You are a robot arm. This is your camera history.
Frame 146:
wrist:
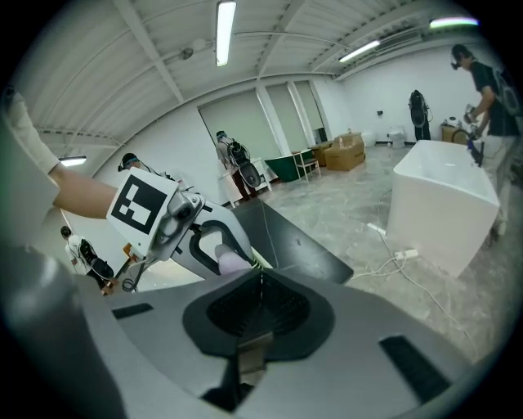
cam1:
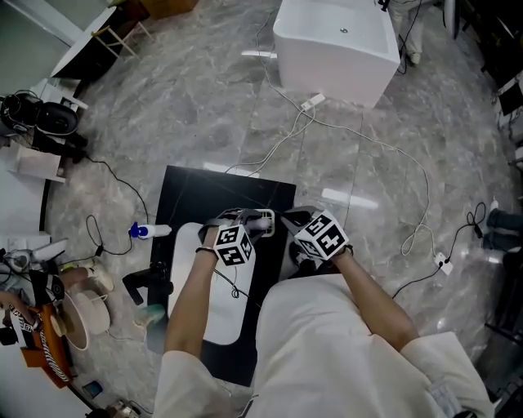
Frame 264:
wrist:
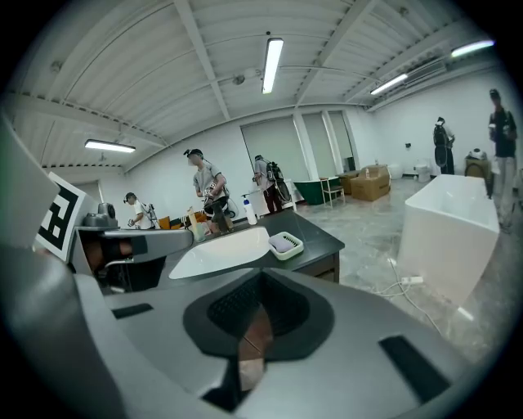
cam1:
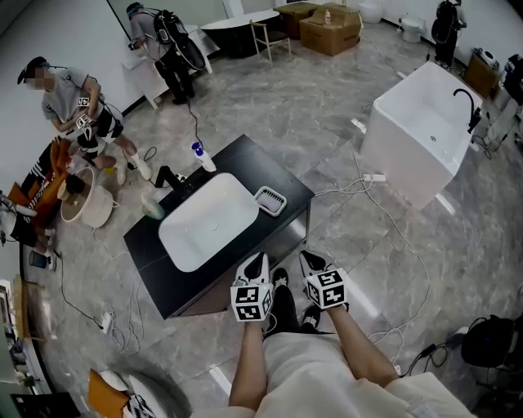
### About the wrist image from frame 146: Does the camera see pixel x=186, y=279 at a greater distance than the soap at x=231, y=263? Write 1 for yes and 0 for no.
1

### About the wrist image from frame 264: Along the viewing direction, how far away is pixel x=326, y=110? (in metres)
2.74

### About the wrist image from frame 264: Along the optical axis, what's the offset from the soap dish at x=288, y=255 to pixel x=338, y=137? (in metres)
2.74

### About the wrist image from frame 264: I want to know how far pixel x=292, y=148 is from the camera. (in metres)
3.07

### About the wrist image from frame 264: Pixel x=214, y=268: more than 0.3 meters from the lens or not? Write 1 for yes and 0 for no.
1

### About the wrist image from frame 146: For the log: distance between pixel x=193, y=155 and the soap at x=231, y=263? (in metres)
2.94

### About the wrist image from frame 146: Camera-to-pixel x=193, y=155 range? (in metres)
2.38

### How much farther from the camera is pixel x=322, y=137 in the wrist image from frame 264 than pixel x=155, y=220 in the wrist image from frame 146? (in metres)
2.92

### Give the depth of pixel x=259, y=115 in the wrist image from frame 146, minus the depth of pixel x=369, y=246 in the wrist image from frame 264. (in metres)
1.57

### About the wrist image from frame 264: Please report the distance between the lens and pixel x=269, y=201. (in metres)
2.41

